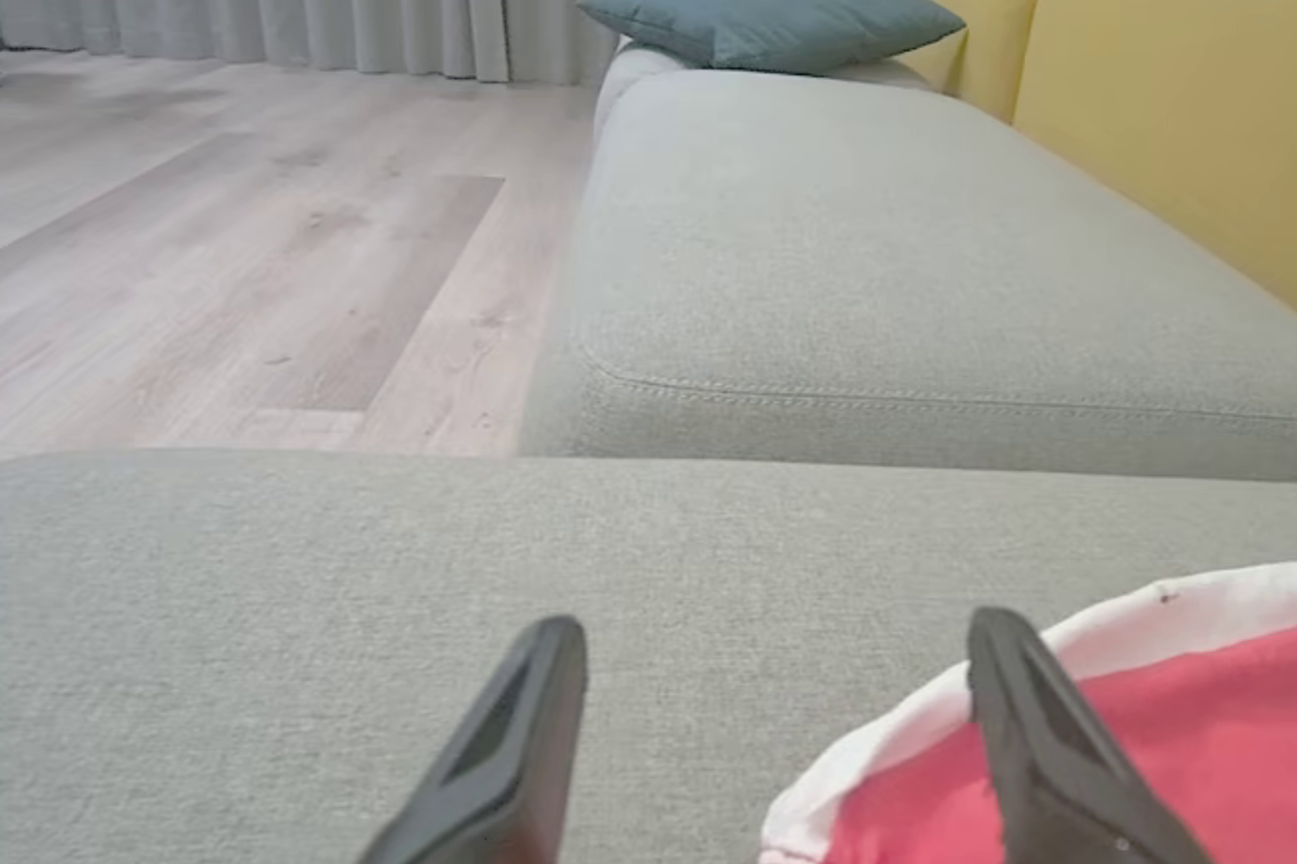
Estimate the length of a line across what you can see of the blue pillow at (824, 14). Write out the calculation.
Real size ≈ 61.4 cm
Edges: (588, 14), (954, 14)
Apparent size = 954 - 588 = 366 px
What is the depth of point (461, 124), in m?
2.68
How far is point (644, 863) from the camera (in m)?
0.21
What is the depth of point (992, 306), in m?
0.61
